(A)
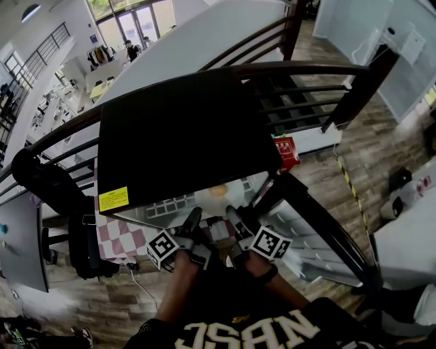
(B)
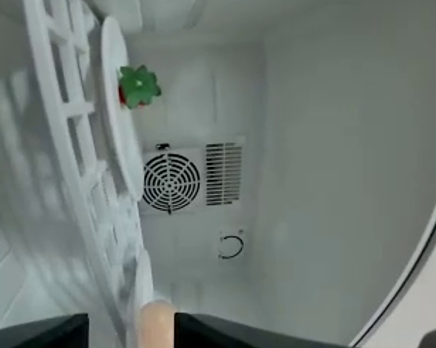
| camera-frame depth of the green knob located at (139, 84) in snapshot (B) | 17.7 centimeters. |
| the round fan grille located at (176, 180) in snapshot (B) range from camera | 27.5 centimeters. |
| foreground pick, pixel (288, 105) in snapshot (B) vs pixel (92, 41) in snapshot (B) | Pixel (92, 41) in snapshot (B). |
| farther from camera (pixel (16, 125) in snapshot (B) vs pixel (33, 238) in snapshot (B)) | Pixel (33, 238) in snapshot (B). |
